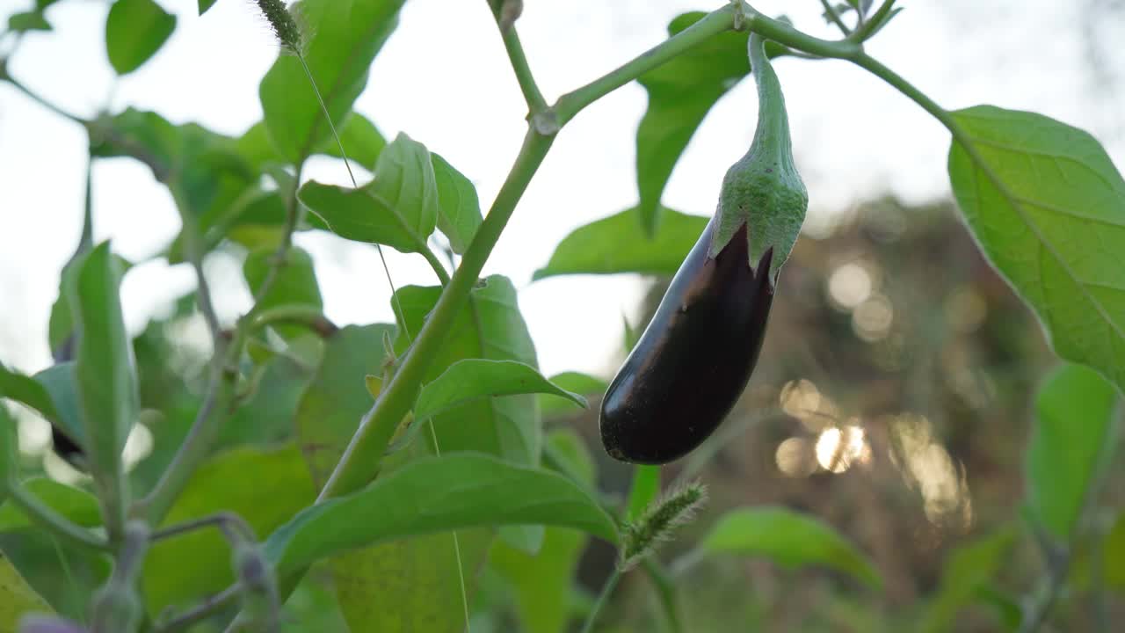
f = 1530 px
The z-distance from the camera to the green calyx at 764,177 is 468 mm.
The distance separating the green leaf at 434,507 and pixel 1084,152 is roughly 272 mm.
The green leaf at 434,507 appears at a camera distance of 413 mm.
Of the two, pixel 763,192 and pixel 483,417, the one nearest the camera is pixel 763,192.
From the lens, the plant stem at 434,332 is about 439 mm away.
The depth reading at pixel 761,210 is 469 mm.
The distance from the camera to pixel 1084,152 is 535 mm.
